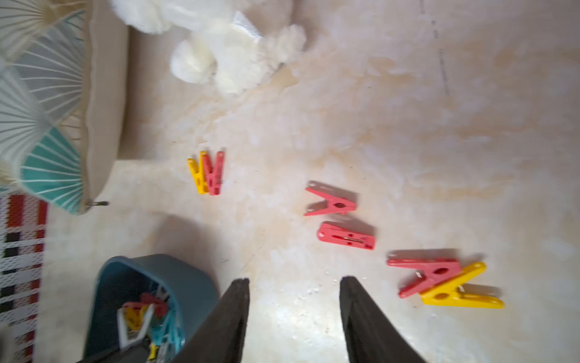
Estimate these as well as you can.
<question>How big is the gap between the gripper tips and the yellow clothespin @ (444, 295)? Measure in cm. Reply in plain English.</question>
<answer>Something like 15.6 cm.</answer>
<question>what move, relative to the hand itself, reaches the white plush toy
Measure in cm. Reply in plain English.</question>
<answer>To get to the white plush toy: 5.1 cm to the left, 11.1 cm up and 16.0 cm forward.</answer>
<question>Along the tool's pointing axis, how far past the tip is the red clothespin @ (331, 233)? Measure in cm. Reply in plain English.</question>
<answer>Roughly 10.0 cm ahead of the tips.</answer>
